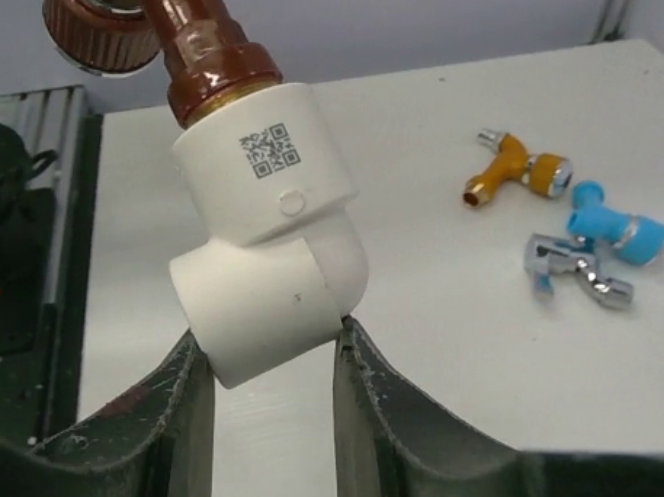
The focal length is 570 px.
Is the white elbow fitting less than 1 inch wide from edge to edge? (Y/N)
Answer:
N
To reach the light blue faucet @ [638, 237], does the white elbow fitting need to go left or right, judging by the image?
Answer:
Right
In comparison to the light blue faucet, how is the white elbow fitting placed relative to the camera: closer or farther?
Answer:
Closer
